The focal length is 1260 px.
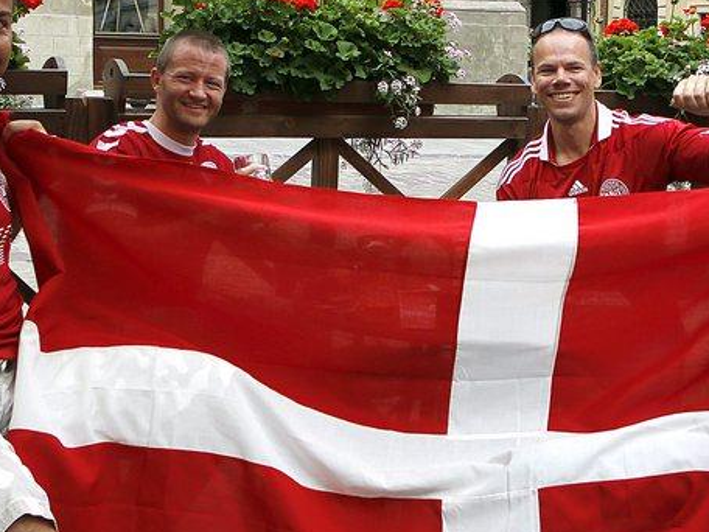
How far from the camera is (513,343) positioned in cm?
293

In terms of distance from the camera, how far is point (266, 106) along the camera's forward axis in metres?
4.57

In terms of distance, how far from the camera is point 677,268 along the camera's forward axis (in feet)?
9.59

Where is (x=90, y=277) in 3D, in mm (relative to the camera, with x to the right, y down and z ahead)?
(-650, 27, 3220)

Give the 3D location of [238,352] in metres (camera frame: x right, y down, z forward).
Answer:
(-0.27, 0.20, 3.03)

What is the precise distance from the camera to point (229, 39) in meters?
4.46

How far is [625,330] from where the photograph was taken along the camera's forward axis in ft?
9.57

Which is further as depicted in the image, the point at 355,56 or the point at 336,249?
the point at 355,56

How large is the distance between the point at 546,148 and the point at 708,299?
1.23 meters

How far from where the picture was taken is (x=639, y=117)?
3996 mm

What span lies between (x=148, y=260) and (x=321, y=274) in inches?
17.5

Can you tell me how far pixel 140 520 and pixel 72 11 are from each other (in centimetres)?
1553

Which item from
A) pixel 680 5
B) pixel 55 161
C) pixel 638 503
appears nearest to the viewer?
pixel 638 503

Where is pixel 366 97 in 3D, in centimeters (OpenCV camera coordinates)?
(5, -63, 469)

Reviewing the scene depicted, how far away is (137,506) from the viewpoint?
9.61 feet

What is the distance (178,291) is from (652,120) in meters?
1.71

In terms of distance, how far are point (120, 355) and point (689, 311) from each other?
135 centimetres

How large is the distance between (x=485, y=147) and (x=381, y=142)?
12996 mm

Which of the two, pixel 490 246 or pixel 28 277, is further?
pixel 28 277

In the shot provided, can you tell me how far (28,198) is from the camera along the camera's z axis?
10.9 ft

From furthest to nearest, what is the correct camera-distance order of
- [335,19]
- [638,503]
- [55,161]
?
[335,19]
[55,161]
[638,503]

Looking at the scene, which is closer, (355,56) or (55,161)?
(55,161)

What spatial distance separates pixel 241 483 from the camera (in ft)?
9.51
